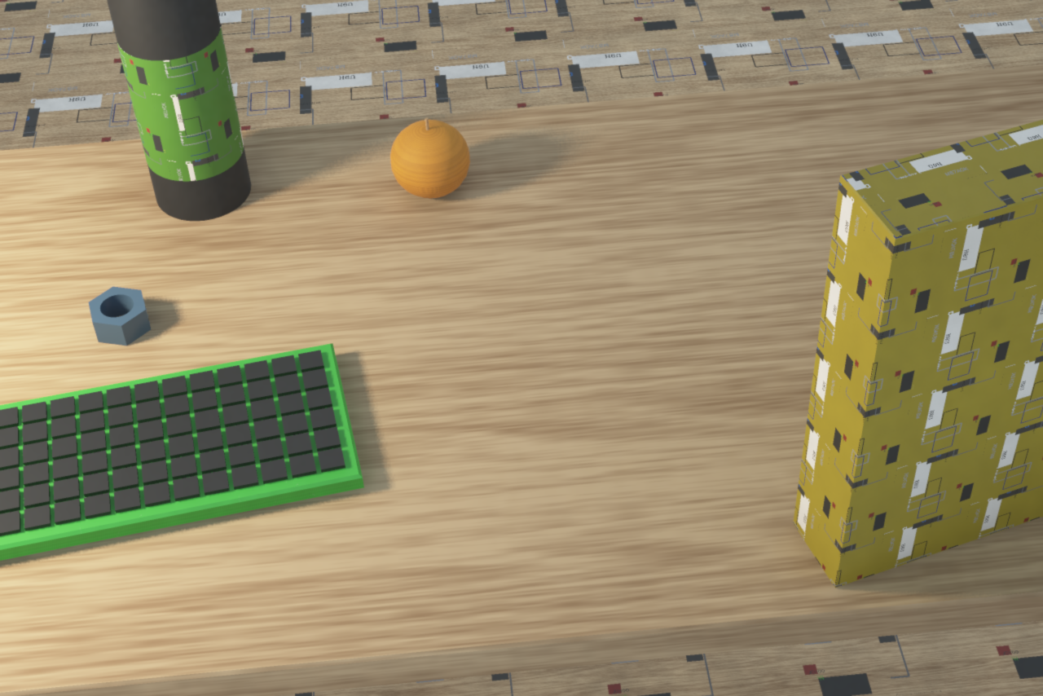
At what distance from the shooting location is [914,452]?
0.917m

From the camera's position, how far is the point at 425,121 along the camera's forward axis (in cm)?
122.9

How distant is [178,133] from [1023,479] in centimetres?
64.9

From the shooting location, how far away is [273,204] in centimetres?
126.8

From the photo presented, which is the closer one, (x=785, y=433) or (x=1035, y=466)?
(x=1035, y=466)

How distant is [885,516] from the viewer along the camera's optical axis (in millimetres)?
950

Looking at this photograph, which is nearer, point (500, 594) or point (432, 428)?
point (500, 594)

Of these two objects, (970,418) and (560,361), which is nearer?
(970,418)

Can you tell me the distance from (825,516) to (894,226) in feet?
0.781

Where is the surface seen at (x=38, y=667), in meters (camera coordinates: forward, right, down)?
(0.962, -0.290, 0.191)

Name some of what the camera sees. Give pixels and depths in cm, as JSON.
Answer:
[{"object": "nut", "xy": [116, 307], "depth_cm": 117.5}]

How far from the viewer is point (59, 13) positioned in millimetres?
2696

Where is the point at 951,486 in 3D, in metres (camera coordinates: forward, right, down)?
(0.955, 0.256, 0.082)

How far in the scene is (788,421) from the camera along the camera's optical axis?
3.558 feet

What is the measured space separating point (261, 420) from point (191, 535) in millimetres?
94

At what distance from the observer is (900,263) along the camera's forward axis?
0.800m

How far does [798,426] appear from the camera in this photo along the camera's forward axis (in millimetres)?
1081

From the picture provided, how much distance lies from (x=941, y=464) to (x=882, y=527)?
0.054 metres
